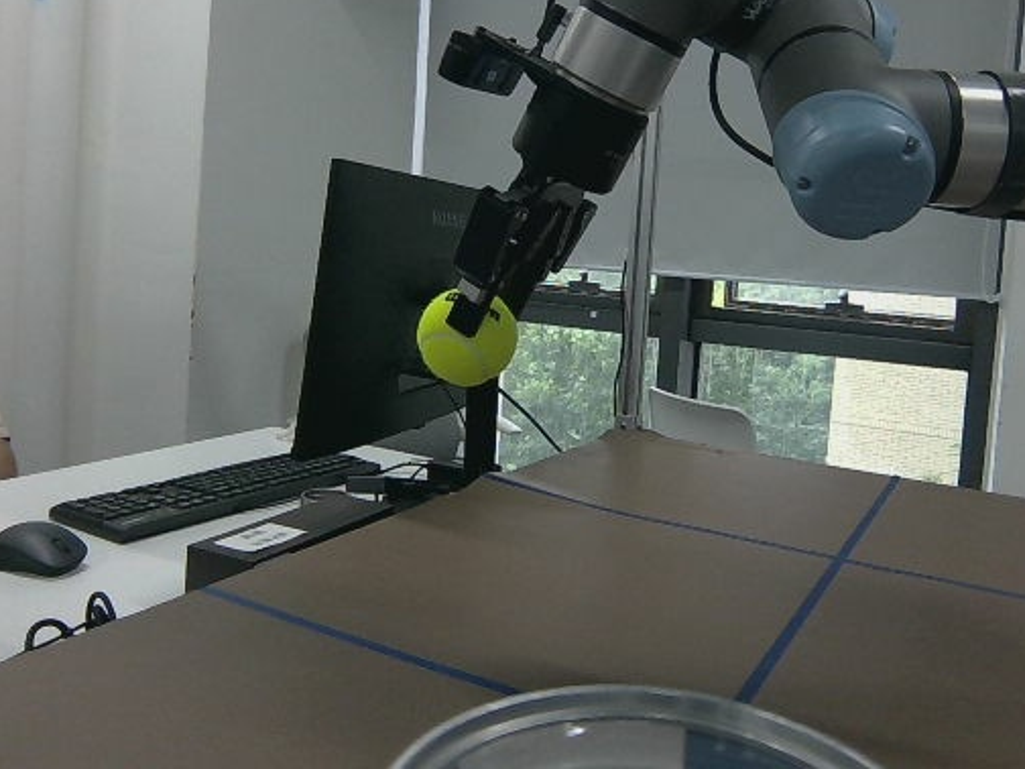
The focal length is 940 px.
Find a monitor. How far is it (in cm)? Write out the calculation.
Position in the image: (391, 224)
Edge pixels: (376, 440), (412, 176)
Size in the image = √((412 − 376)² + (440 − 176)²) = 266 px
Real size ≈ 31.2 cm
Distance = focal length × real size / size in the image = 940 × 31.2 / 266 = 110.3 cm
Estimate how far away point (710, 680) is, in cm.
62.5
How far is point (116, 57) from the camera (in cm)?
232.5
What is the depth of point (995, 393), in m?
2.270
